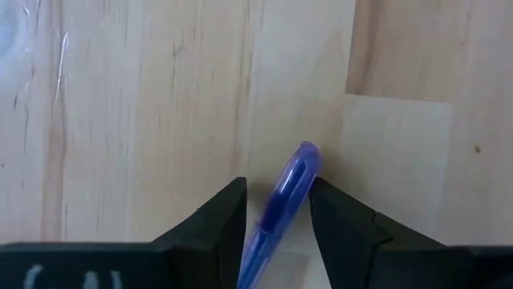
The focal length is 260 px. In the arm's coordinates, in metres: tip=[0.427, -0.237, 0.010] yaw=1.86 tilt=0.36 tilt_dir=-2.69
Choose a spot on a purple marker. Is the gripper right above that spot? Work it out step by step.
Purple marker: pixel (284, 201)
Where the gripper would land: (282, 192)
Gap right in the picture: about 0.001 m
Gap up in the picture: about -0.001 m
Picture right, in the arm's axes = (cos(yaw), sin(yaw)) = (cos(1.86), sin(1.86)) = (-0.285, 0.958)
Picture up, in the arm's axes = (-sin(yaw), cos(yaw)) = (-0.958, -0.285)
Move = gap right * picture right + gap up * picture up = 0.001 * (-0.285, 0.958) + (-0.001) * (-0.958, -0.285) = (0.001, 0.001) m
Goal = tip + move = (0.427, -0.237) + (0.001, 0.001) = (0.428, -0.236) m
Distance to move = sqrt(0.001^2 + 0.001^2) = 0.001 m
Lined up (within 0.02 m)? 0.001 < 0.02, so yes
